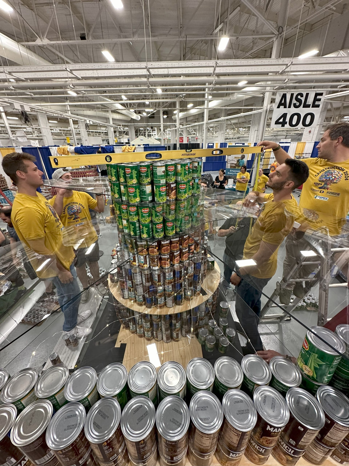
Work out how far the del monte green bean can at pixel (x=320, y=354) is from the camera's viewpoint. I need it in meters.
0.406 m
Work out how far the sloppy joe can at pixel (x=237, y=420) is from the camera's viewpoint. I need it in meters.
0.383 m
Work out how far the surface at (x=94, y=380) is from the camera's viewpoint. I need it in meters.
0.425 m
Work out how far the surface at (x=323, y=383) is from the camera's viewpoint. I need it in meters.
0.423 m
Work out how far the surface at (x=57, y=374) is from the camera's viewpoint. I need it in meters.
0.435 m
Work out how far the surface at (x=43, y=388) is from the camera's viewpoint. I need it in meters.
0.414 m
